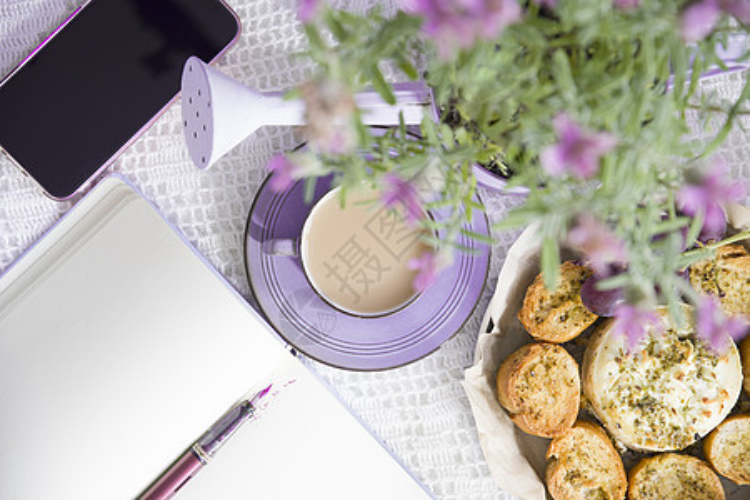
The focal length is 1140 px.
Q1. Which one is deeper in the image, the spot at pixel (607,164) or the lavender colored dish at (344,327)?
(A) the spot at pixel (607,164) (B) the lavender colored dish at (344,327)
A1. B

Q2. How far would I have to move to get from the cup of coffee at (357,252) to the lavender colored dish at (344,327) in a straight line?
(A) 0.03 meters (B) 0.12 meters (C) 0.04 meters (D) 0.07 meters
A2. C

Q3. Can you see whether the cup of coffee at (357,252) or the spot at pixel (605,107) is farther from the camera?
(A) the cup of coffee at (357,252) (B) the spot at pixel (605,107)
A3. A

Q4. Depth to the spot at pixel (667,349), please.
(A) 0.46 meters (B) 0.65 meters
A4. B

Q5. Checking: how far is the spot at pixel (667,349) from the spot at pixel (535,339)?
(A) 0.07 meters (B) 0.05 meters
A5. A

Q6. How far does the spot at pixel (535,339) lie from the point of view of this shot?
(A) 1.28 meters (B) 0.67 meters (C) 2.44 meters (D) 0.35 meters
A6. B

